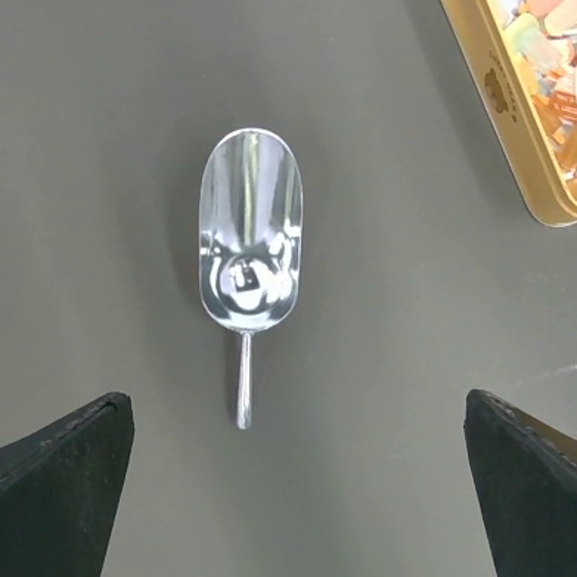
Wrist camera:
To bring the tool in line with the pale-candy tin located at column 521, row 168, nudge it right.
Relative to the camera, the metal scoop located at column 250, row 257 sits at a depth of thirty-three centimetres.
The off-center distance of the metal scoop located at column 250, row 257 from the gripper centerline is three centimetres to the left.
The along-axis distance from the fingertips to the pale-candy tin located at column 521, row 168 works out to twenty-two centimetres.
